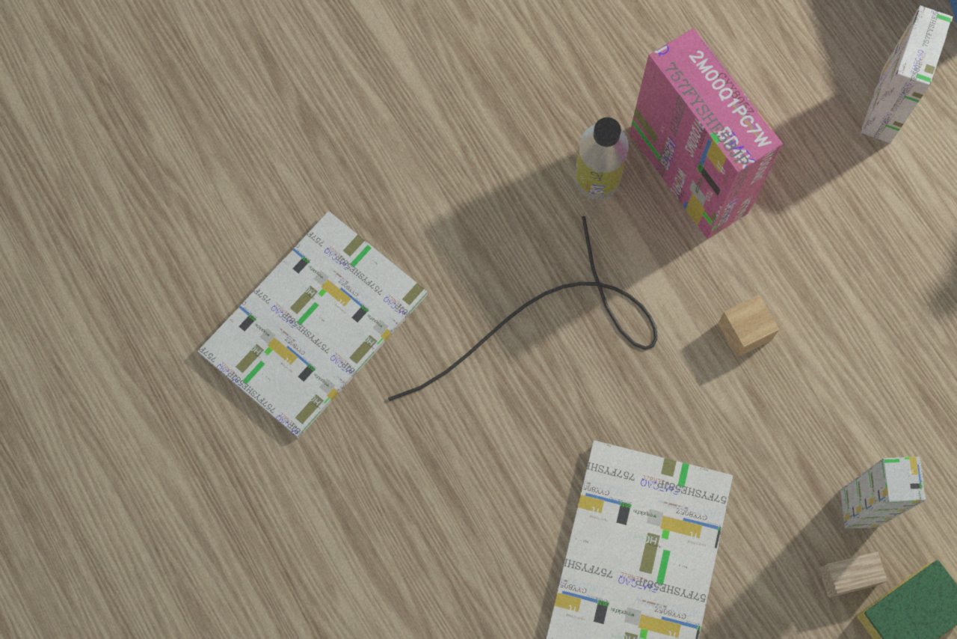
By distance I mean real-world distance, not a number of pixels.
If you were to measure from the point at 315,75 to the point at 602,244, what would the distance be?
40.8 centimetres

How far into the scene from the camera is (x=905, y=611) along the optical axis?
156.1 cm

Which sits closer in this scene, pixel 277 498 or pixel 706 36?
pixel 277 498

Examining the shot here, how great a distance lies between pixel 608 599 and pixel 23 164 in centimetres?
85.8

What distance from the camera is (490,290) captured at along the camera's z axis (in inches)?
67.08

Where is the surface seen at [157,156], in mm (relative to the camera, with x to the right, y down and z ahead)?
(-385, -196, 1752)

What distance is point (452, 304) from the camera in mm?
1699

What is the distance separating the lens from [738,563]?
1.61m

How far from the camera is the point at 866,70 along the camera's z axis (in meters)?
1.78

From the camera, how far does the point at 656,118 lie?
164.9 centimetres

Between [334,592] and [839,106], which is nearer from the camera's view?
[334,592]

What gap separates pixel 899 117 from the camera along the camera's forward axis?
5.557 ft

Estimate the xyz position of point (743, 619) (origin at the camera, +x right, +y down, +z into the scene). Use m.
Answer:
(0.290, 0.328, 1.597)

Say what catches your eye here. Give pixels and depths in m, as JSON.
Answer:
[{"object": "block", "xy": [748, 325], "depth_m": 1.644}]

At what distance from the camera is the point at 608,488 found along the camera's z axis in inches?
63.87

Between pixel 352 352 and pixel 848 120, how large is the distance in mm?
660

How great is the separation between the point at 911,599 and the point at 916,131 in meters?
0.57
